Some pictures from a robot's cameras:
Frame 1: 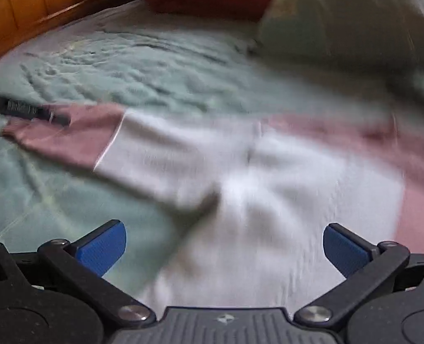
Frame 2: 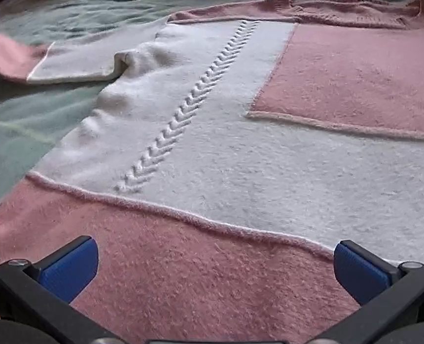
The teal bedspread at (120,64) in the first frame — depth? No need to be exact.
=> 57 cm
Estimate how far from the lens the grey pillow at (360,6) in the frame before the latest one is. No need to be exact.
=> 45 cm
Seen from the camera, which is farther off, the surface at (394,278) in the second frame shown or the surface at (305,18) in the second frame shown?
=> The surface at (305,18) in the second frame shown
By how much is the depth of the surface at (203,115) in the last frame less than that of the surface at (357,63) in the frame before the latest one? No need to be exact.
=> 19 cm
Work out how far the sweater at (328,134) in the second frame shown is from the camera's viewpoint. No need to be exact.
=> 25 cm
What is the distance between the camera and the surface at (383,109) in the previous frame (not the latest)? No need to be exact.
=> 39 cm
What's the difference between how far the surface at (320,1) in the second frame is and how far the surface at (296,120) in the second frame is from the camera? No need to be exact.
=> 18 cm
